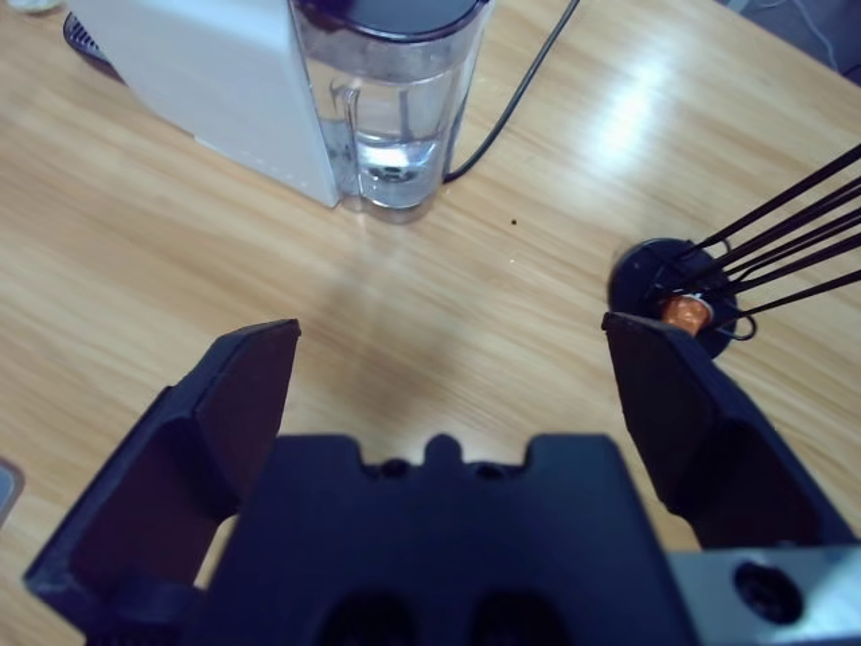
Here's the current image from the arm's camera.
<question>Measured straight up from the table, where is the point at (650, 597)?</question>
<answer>10.1 in</answer>
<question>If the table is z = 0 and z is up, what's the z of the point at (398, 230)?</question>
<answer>0.0 in</answer>
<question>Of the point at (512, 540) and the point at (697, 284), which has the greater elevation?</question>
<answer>The point at (512, 540)</answer>
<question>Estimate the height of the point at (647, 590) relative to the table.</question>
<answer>10.1 in</answer>
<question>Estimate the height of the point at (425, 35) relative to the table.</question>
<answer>6.5 in</answer>
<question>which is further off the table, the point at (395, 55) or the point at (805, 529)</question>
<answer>The point at (805, 529)</answer>
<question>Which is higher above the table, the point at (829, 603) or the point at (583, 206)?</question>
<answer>The point at (829, 603)</answer>
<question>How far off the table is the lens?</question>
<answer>11.8 in</answer>
